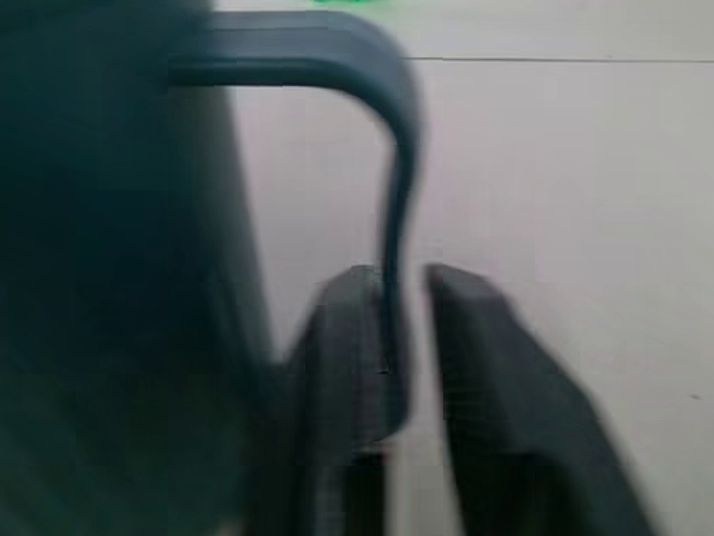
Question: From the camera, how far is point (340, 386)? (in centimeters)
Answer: 6.5 centimeters

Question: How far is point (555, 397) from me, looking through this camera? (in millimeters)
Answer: 66 millimeters

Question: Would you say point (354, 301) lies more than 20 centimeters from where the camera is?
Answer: No

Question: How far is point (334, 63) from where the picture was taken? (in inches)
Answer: 2.5 inches

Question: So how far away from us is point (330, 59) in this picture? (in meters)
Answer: 0.063 meters

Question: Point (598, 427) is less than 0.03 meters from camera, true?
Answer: No

